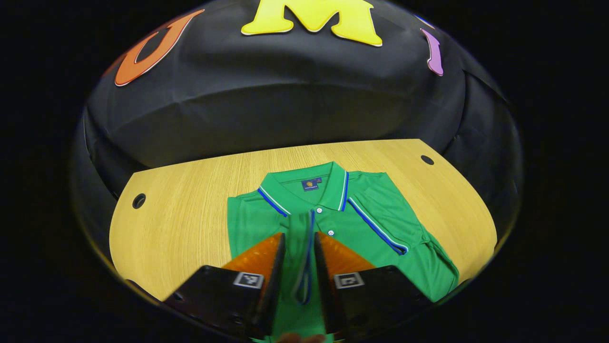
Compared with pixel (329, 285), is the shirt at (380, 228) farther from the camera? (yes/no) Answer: Yes
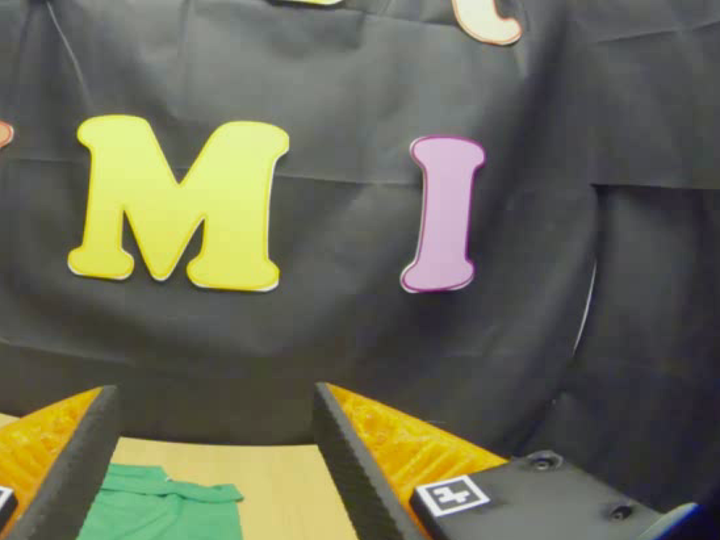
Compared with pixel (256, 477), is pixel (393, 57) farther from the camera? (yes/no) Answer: Yes
